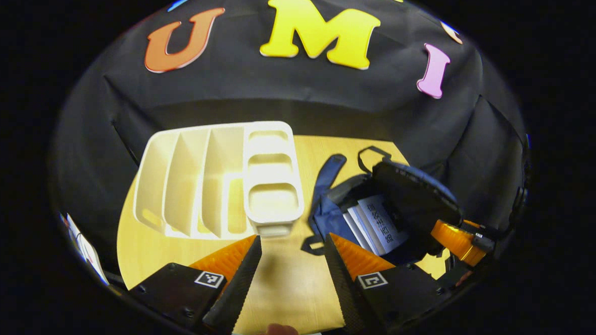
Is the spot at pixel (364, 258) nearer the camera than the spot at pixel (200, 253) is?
yes

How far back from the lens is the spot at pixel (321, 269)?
0.278 m

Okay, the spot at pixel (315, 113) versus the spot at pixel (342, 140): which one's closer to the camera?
the spot at pixel (315, 113)

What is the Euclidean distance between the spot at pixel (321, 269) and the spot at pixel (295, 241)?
0.097 m

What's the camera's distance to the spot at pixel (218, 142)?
0.338 m

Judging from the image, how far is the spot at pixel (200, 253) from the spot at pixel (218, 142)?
0.299 m

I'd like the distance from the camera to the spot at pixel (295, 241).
0.323 m

